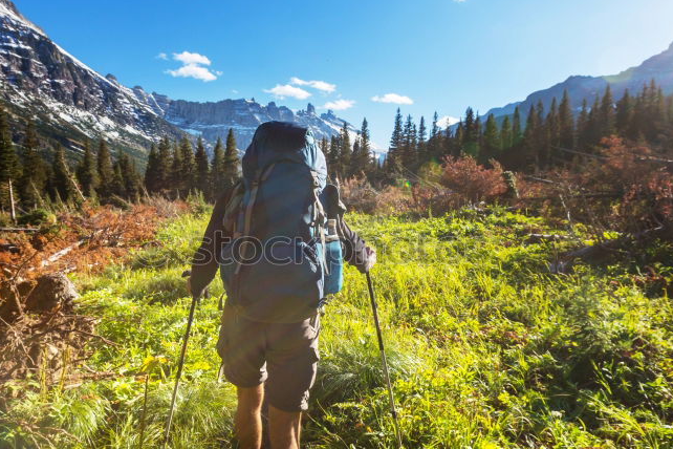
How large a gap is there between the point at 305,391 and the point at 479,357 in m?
2.49

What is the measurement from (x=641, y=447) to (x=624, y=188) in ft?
25.1

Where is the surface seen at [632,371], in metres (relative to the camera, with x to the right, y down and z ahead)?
(2.79, 1.42, 3.57)

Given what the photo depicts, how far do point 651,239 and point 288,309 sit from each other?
764cm

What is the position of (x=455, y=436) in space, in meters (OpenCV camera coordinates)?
(0.89, 1.63, 2.72)

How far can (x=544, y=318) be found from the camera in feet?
15.8

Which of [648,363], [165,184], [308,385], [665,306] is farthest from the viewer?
[165,184]

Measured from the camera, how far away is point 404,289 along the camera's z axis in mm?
5905

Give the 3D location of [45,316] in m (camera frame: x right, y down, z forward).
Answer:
(-2.97, 0.94, 3.46)

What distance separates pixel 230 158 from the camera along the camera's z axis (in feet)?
168

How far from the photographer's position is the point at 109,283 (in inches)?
259

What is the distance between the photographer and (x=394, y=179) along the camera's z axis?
76.1 feet

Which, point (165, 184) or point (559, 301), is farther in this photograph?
point (165, 184)

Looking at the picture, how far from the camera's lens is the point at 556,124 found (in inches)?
2360

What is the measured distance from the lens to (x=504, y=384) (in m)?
3.61

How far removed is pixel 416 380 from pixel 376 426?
66 cm

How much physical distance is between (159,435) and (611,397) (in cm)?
391

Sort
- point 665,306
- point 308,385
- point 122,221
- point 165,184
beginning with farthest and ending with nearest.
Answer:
point 165,184
point 122,221
point 665,306
point 308,385

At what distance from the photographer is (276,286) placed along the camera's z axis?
2.17 metres

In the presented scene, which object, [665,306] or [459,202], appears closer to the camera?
[665,306]

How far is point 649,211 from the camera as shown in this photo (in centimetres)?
753

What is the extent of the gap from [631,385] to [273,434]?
334 cm

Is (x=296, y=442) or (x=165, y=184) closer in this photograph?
(x=296, y=442)
